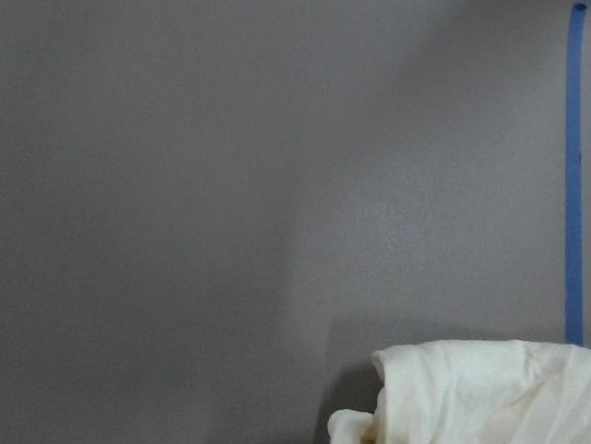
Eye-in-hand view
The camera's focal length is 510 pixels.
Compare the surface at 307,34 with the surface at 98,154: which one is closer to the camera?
Of the surface at 307,34 and the surface at 98,154, the one in front from the camera's view is the surface at 98,154.

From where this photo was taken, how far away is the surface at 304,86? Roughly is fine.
The camera is separated from the surface at 304,86 by 25 cm.

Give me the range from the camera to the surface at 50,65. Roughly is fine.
The distance between the camera and the surface at 50,65 comes out to 21 cm.

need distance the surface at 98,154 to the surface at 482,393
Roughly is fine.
The straight-line distance between the surface at 98,154 and the surface at 482,393 is 19 cm.

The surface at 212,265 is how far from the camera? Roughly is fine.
The camera is separated from the surface at 212,265 by 21 cm.

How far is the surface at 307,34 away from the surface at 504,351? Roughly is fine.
The vector from the surface at 307,34 to the surface at 504,351 has a length of 18 cm.

